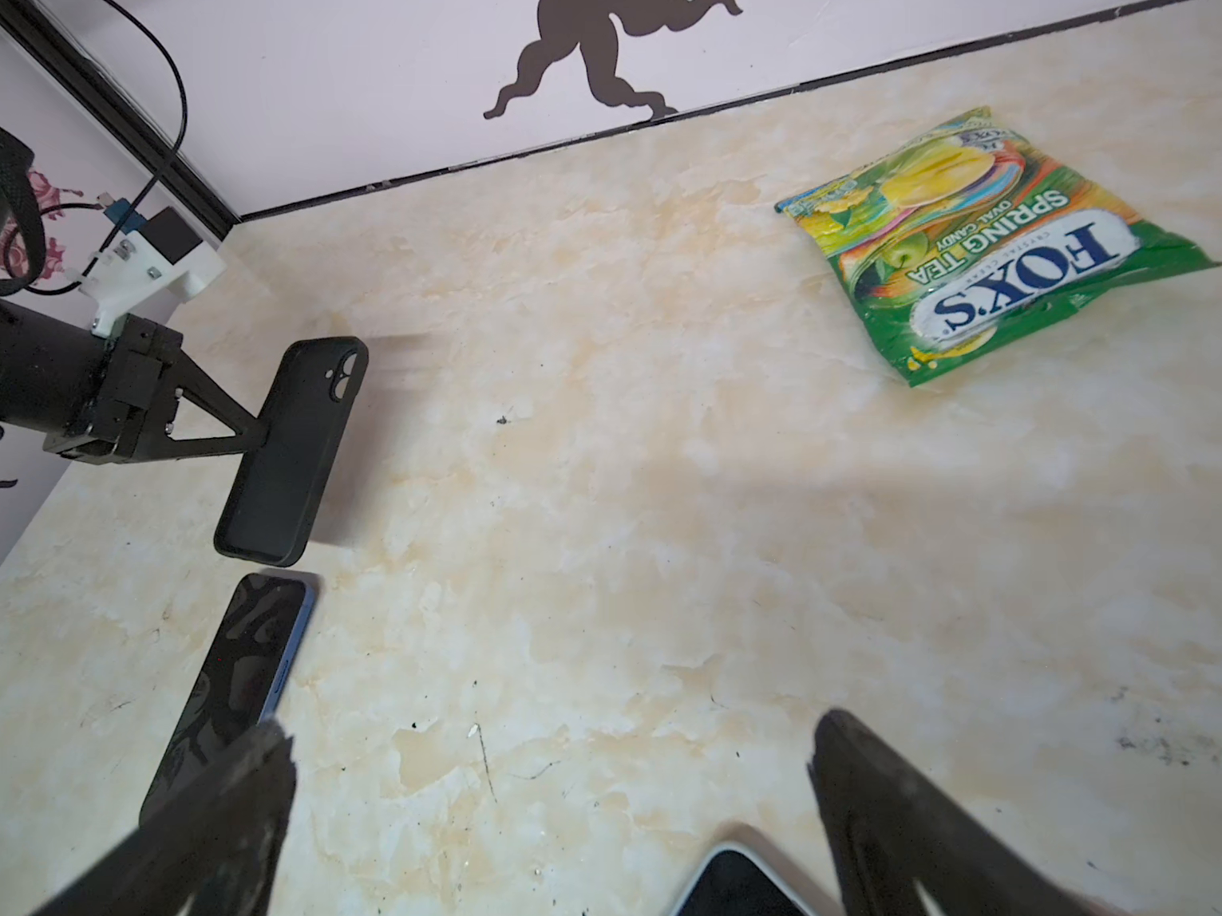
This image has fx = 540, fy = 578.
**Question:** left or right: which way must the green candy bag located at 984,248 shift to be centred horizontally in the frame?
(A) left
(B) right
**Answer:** A

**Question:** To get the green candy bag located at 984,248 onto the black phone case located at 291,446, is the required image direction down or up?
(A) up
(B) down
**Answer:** B

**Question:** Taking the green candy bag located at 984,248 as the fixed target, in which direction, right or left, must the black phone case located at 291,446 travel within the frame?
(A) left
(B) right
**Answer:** B

